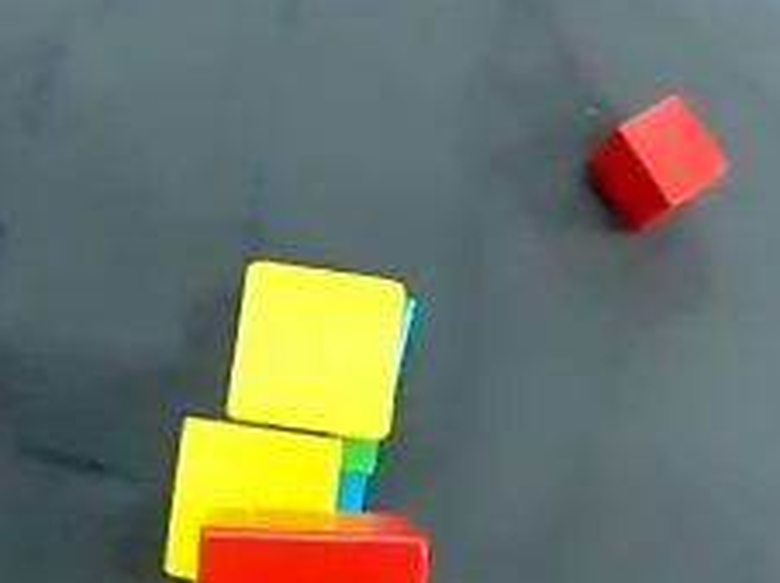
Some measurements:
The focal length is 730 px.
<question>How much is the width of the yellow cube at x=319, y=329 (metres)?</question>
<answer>Maybe 0.031 m.</answer>
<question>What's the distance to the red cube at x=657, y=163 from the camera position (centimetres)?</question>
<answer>Its depth is about 20.4 cm.</answer>
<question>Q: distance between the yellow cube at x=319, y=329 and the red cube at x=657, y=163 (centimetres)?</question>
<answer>13.7 cm or so.</answer>
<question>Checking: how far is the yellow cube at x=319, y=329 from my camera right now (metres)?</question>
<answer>Roughly 0.138 m.</answer>
